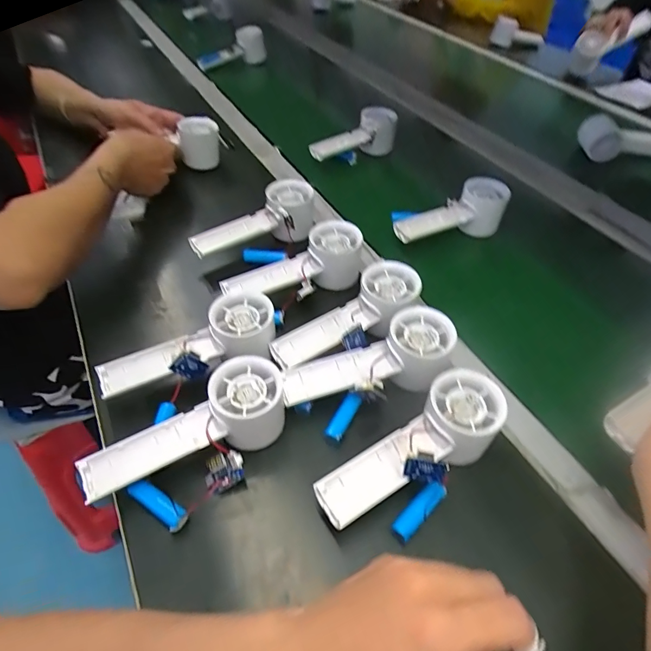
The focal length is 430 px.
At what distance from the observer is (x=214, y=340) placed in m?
0.39

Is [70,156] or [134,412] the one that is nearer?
[134,412]

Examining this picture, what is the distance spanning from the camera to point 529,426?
1.207ft

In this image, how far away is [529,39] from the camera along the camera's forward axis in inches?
50.08

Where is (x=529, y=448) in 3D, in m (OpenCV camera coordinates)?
(0.171, 0.103, 0.360)

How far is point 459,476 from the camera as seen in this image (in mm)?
379

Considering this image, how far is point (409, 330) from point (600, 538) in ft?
0.70

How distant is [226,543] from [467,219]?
18.16 inches

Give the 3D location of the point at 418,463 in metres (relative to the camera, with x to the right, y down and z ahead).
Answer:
(0.065, 0.097, 0.301)

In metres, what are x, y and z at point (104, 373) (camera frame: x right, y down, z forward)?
(-0.193, 0.042, 0.375)

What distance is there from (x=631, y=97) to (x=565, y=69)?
34.8 centimetres

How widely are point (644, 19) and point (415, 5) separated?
107.3 cm

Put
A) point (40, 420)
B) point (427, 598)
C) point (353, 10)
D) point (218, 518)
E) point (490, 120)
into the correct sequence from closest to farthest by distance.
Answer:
point (427, 598), point (218, 518), point (40, 420), point (490, 120), point (353, 10)

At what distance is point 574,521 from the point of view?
333 mm

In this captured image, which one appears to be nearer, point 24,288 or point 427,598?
point 427,598

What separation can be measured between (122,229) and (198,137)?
191mm

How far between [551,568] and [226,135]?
0.71 meters

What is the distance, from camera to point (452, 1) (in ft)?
4.98

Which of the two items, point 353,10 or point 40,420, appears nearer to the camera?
point 40,420

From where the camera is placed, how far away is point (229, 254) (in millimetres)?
504

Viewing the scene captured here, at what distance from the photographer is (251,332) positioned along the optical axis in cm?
37.7

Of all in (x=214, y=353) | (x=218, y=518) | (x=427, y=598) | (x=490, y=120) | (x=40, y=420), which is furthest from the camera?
(x=490, y=120)

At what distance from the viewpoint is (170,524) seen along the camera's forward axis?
30.6 centimetres
